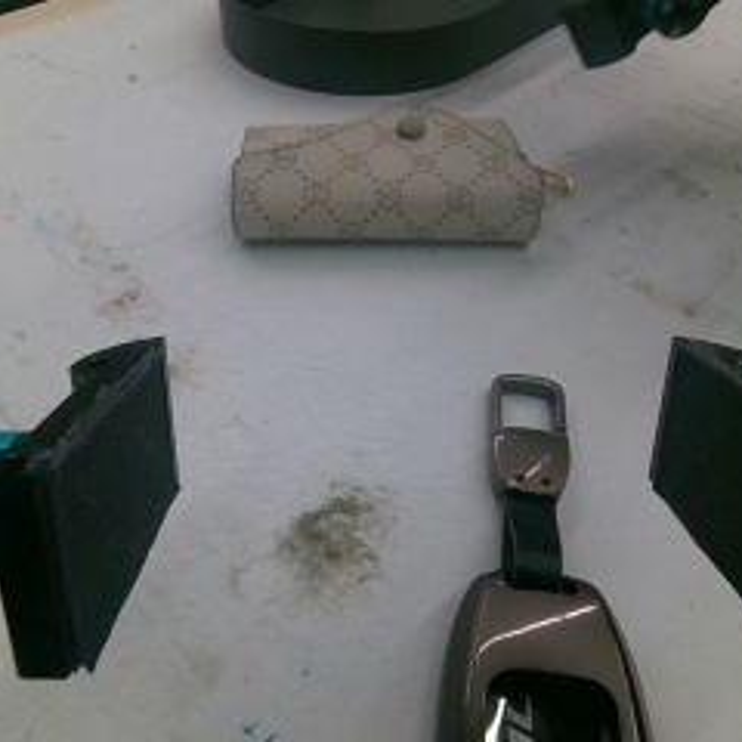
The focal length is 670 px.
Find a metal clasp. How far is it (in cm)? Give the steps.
Location: (530, 452)
Edge pixels: (496, 435), (564, 435)
Apparent size = 564 - 496 = 68 px
Real size ≈ 1.9 cm
Depth = focal length · real size / apparent size = 670 · 1.9 / 68 = 18.7 cm
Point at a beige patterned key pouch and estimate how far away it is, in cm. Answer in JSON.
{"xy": [412, 177], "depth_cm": 23.2}
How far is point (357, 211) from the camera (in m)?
0.233
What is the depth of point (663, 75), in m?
0.341
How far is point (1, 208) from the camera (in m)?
0.259
